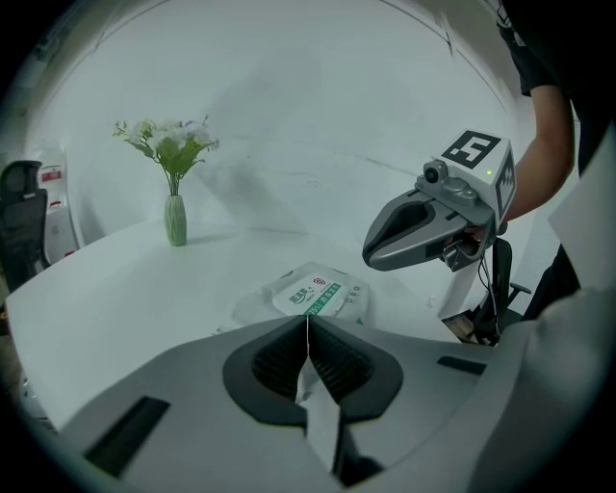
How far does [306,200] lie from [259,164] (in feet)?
0.706

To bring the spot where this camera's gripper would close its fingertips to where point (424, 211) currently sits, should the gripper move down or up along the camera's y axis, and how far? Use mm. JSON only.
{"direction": "up", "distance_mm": 94}

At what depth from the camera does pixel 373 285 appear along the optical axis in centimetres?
30.0

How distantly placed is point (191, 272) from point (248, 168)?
39.8 cm

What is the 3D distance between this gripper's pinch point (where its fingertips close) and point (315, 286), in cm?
7.8

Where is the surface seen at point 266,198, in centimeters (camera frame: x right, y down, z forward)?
(-15.6, -17.0, 50.3)

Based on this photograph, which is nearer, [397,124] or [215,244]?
[215,244]

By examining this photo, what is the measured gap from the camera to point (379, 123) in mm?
444

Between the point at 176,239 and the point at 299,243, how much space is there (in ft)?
1.165

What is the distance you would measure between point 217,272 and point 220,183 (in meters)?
0.375

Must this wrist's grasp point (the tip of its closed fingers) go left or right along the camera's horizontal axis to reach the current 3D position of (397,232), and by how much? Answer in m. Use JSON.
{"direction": "right", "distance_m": 0.100}

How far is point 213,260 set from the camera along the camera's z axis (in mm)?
289

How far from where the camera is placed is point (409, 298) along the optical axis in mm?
267

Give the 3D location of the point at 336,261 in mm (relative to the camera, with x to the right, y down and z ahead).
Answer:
(73, 43, 386)

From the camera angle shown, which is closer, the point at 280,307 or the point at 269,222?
the point at 280,307

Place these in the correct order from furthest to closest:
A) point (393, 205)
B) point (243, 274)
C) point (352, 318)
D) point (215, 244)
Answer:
point (215, 244)
point (243, 274)
point (393, 205)
point (352, 318)

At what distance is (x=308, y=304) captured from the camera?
0.154 metres

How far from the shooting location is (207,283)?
0.219 meters

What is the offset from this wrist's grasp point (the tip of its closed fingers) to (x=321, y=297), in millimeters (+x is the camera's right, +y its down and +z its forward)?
(7, 9, 59)

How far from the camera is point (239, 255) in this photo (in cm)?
33.0

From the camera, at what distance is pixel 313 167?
485 millimetres

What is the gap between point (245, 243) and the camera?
0.402 meters

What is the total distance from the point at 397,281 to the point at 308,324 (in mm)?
321

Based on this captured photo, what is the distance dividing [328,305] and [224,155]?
1.893 ft

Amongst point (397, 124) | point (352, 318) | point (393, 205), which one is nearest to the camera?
point (352, 318)

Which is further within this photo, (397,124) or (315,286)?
(397,124)

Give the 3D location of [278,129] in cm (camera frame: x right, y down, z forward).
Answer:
(-10.7, -40.6, 42.4)
